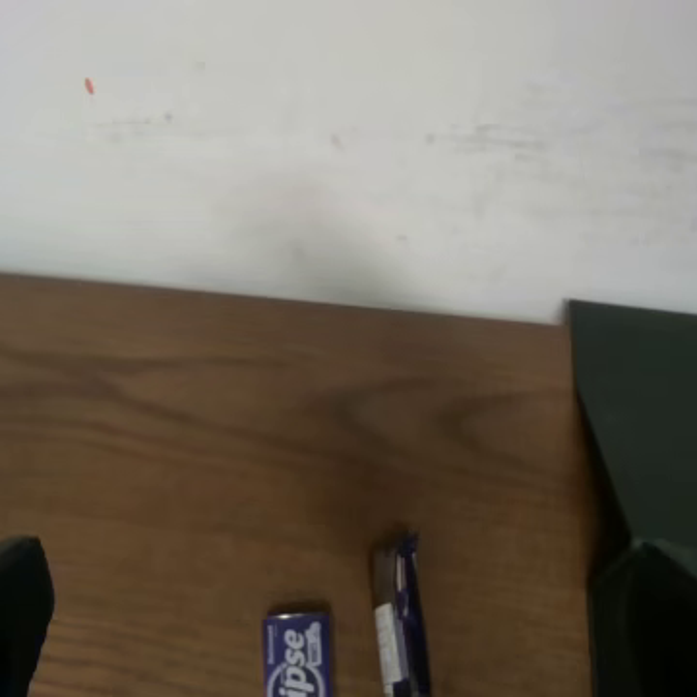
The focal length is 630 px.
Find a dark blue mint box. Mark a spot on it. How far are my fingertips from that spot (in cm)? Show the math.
Where the fingertips would meet: at (327, 571), depth ≈ 9.5 cm
Dark blue mint box: at (297, 630), depth ≈ 36.4 cm
Forward = object depth - fingertip depth = 36.4 - 9.5 = 26.9 cm
Right of the fingertips ≈ -2.0 cm
Down from the fingertips ≈ 13.0 cm
Straight-line distance = sqrt(forward^2 + right^2 + down^2) = sqrt(26.9^2 + (-2.0)^2 + 13.0^2) = 29.9 cm
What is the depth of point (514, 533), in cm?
42.0
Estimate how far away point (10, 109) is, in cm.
46.4
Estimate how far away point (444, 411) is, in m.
0.477
